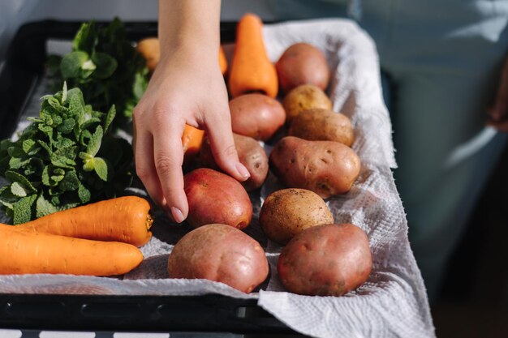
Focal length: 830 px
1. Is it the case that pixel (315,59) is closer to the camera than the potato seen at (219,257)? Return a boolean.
false
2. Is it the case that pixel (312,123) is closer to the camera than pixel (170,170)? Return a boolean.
false
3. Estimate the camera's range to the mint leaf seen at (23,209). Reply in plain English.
Maybe 0.763 m.
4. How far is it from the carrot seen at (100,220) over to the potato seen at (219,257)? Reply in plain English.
Estimated: 0.134 m.
